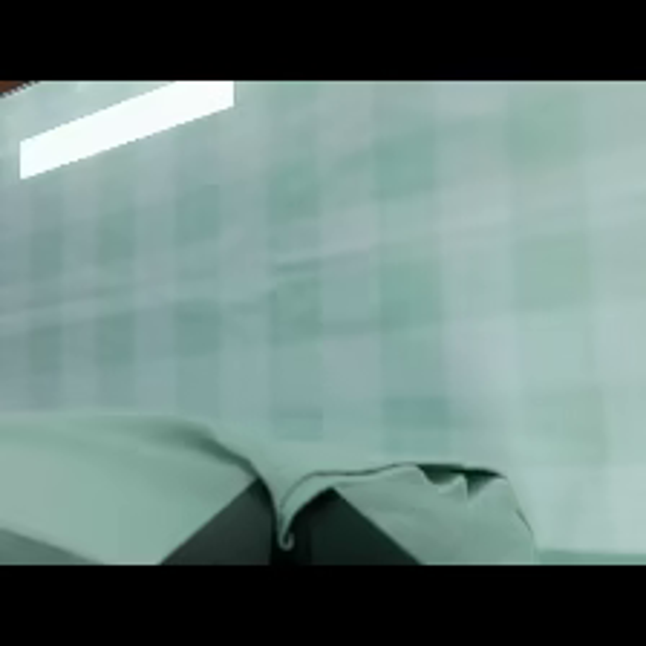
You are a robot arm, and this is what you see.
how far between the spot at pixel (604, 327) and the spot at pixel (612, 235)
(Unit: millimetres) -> The distance is about 49 mm.
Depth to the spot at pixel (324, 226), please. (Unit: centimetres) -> Depth: 43.2 cm.
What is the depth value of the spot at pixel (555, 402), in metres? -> I'd estimate 0.350 m.
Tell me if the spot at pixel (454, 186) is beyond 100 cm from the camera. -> Nope
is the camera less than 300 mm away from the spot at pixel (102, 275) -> Nope
